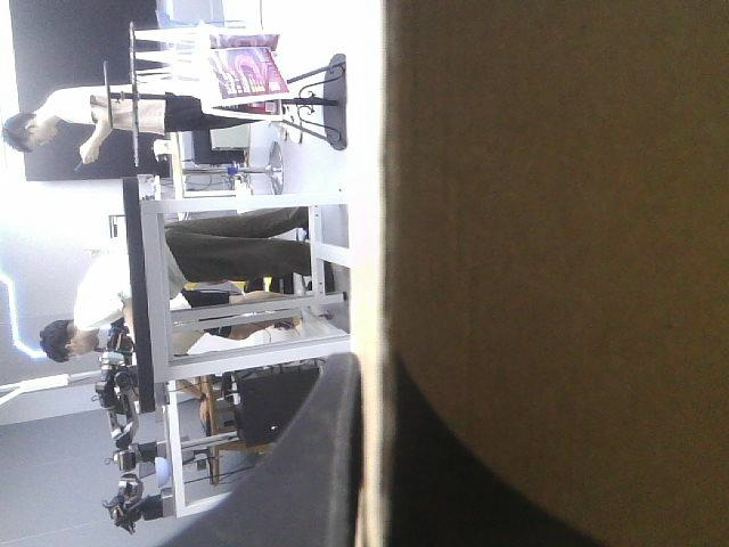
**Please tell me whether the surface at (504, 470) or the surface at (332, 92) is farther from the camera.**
The surface at (332, 92)

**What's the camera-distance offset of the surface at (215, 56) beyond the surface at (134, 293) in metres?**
1.04 meters

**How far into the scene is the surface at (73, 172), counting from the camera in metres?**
3.86 meters

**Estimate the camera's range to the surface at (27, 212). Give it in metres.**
4.03 meters

